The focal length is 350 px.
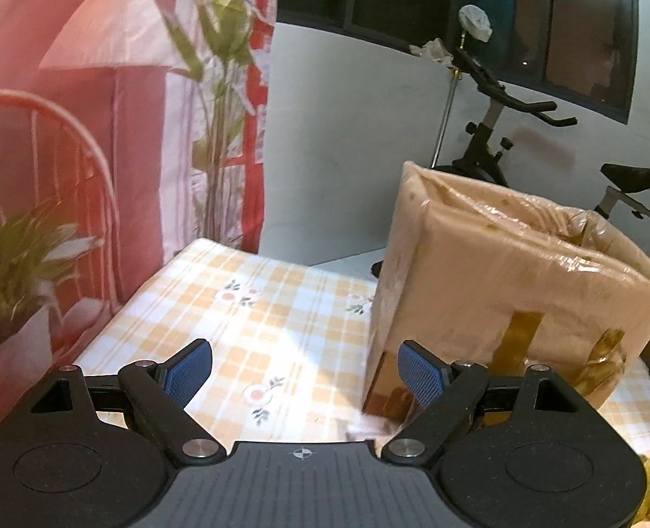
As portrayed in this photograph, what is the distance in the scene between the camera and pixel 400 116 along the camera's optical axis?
4.769 ft

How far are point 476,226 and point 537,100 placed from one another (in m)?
1.49

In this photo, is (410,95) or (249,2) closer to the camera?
(249,2)

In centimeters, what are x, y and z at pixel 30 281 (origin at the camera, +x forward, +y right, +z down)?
(27.9, -31.6, 2.0)

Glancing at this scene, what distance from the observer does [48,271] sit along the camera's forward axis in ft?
1.00

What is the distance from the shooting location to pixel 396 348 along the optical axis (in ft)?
0.95

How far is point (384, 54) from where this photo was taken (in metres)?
1.25

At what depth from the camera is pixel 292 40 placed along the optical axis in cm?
99.3

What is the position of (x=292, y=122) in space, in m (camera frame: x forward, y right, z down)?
(1.159, -0.110, -0.497)

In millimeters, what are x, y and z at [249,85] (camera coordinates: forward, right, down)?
(674, -158, -387)

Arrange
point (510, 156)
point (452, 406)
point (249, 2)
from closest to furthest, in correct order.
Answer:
1. point (452, 406)
2. point (249, 2)
3. point (510, 156)

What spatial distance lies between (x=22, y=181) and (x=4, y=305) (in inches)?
5.11

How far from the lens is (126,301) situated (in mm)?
480

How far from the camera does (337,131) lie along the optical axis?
4.250 feet

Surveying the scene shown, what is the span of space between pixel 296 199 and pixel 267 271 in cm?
82.7

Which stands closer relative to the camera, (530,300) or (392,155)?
(530,300)

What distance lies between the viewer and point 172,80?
0.43 m

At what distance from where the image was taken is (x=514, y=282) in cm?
24.0

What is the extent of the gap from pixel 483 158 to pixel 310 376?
4.064ft

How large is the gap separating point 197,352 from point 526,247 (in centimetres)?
22.7

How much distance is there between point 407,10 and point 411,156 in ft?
2.48

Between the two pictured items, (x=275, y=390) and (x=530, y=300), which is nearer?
(x=530, y=300)

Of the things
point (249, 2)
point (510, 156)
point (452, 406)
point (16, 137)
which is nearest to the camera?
point (452, 406)
